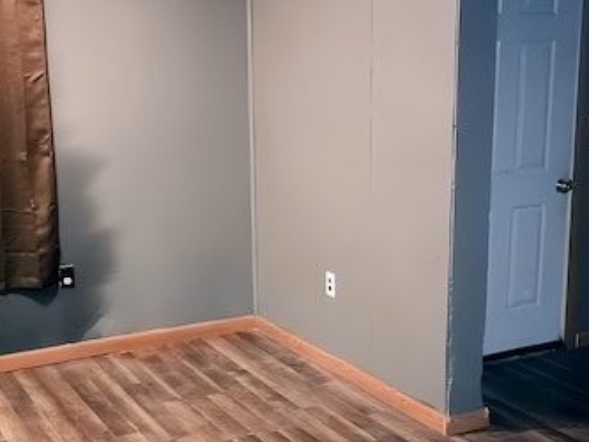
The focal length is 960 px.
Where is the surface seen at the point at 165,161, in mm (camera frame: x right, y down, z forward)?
(-674, -308, 5074)

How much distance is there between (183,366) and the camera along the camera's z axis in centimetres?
485

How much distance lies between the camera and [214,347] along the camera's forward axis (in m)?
5.14

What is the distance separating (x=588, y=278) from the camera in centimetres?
500

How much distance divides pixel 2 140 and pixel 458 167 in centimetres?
220

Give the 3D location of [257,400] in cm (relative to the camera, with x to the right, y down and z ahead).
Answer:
(-17, 83, 440)

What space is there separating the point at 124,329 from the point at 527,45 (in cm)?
252

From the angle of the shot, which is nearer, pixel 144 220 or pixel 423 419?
pixel 423 419

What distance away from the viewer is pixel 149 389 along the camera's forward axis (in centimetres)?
454

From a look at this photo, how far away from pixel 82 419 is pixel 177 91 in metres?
1.80

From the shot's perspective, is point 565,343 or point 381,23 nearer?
point 381,23

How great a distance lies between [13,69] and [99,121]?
0.49 metres

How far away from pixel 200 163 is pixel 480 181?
1.84 meters

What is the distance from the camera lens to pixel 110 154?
4928mm

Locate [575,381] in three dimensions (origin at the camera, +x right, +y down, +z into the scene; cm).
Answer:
(137, 78, 455)

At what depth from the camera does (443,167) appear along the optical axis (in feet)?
12.6

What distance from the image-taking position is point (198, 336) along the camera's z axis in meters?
5.28

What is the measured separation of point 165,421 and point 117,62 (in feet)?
6.04

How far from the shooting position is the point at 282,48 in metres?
4.94

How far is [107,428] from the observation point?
4.09 metres

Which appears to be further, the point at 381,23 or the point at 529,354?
the point at 529,354
